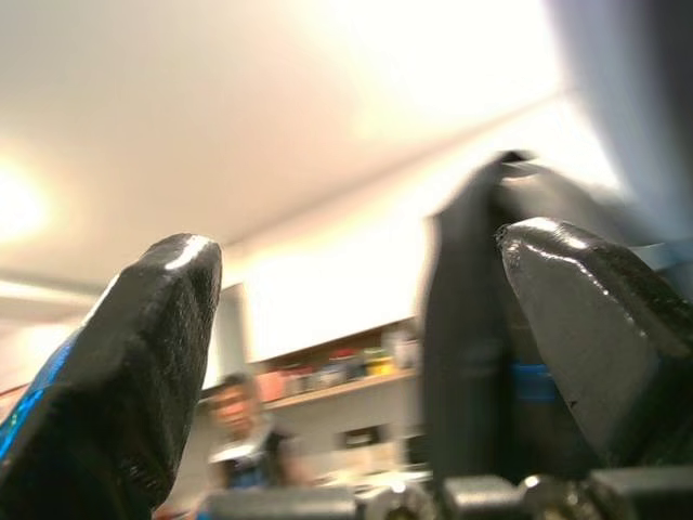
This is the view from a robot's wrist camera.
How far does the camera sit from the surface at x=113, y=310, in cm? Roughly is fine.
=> Roughly 7 cm.
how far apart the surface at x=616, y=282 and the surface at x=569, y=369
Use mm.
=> 20 mm
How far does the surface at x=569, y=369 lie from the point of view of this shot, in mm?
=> About 79 mm.
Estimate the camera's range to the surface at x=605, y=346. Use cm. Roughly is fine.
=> Depth: 7 cm.
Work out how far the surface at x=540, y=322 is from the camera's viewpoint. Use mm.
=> Close to 86 mm.
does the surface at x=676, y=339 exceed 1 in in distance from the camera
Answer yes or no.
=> yes
